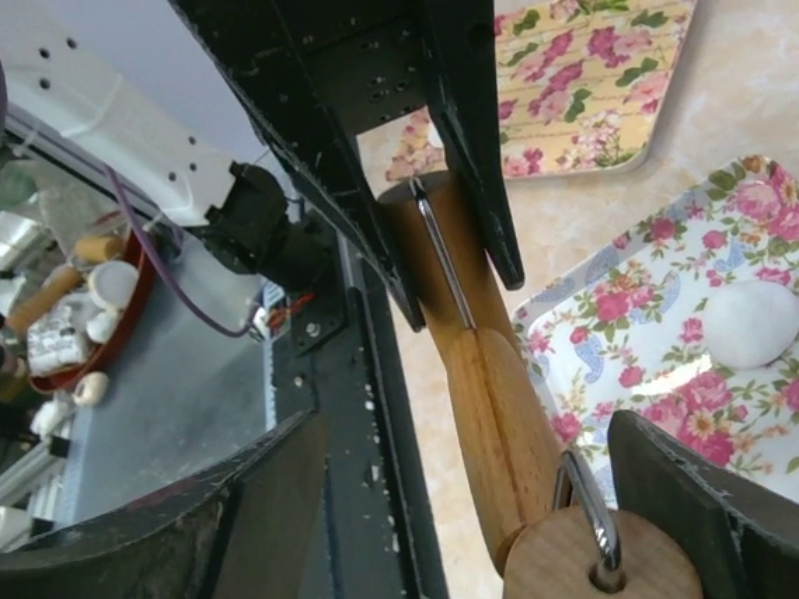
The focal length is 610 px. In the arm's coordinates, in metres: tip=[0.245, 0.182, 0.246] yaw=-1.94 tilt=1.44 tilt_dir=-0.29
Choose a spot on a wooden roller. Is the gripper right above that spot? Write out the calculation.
Wooden roller: at (505, 431)
Spot straight below the gripper: (473, 429)
Gap right in the picture: about 0.010 m
Gap up in the picture: about -0.003 m
Picture right, in the arm's axes = (cos(yaw), sin(yaw)) = (cos(-1.94), sin(-1.94)) = (-0.361, -0.933)
Picture up, in the arm's axes = (-sin(yaw), cos(yaw)) = (0.933, -0.361)
Move = gap right * picture right + gap up * picture up = 0.010 * (-0.361, -0.933) + (-0.003) * (0.933, -0.361) = (-0.006, -0.008) m
Goal = tip + move = (0.245, 0.182) + (-0.006, -0.008) = (0.239, 0.174) m
Distance to move = sqrt((-0.006)^2 + (-0.008)^2) = 0.010 m
Lined up (within 0.02 m)? 0.010 < 0.02, so yes
